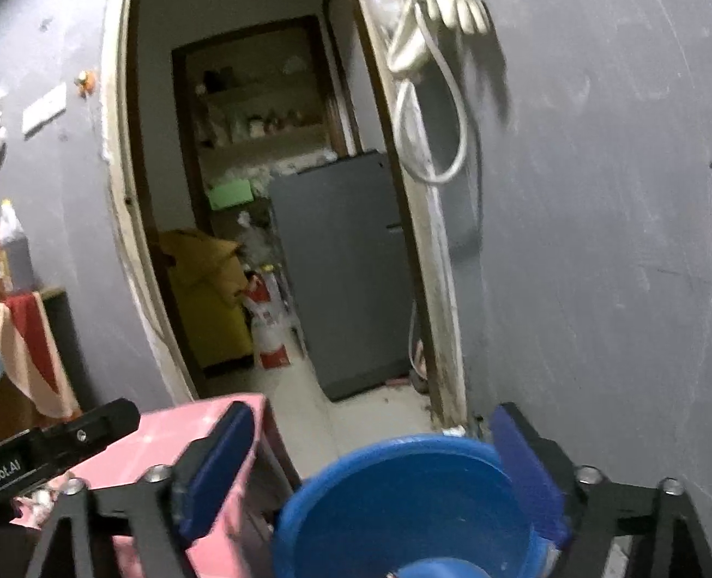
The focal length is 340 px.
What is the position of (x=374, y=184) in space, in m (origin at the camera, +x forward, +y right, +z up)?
(1.130, 0.061, 0.364)

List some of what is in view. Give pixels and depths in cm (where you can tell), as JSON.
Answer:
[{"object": "open doorway", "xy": [263, 221]}, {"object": "grey wall", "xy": [645, 276], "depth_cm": 34.1}, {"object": "grey fridge", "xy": [339, 276], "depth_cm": 114.3}]

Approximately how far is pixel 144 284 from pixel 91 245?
0.183m

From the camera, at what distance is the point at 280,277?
5.646ft

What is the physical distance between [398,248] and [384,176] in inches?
10.37

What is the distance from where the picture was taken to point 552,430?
0.622 m

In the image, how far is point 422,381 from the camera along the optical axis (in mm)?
1199

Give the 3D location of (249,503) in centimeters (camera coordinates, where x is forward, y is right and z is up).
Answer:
(25.5, -10.3, -19.8)

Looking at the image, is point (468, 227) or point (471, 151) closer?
point (471, 151)

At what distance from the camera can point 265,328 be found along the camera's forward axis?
1.649 meters

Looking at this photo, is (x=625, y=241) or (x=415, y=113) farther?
(x=415, y=113)

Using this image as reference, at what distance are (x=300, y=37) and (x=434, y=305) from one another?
6.501 feet

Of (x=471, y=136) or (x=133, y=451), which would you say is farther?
(x=471, y=136)

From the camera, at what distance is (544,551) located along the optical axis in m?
0.177

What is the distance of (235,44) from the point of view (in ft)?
5.441

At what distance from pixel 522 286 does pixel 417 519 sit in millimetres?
516

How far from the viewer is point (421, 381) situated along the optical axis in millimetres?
1196

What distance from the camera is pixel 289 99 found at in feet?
5.939
